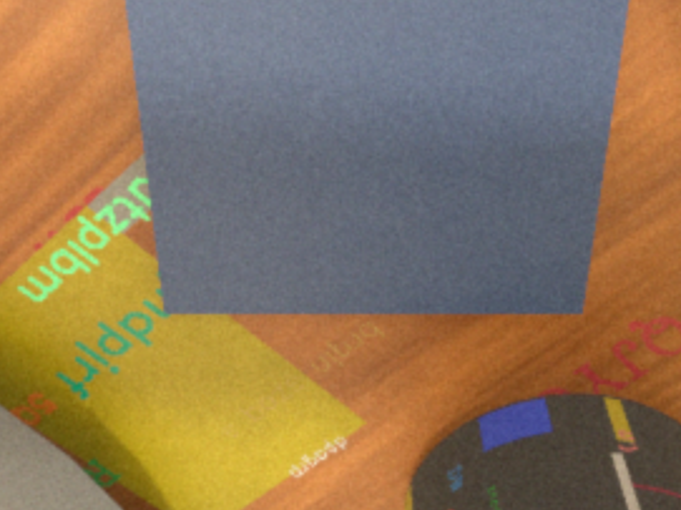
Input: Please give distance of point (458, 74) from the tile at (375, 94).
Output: About 16 mm.
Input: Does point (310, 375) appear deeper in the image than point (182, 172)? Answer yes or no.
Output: Yes.
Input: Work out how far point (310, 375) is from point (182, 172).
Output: About 59 mm.
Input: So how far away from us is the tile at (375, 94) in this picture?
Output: About 174 mm.
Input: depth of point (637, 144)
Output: About 183 mm.
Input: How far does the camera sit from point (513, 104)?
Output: About 175 mm.
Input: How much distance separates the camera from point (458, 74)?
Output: About 171 mm.
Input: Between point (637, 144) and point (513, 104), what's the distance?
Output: About 27 mm.
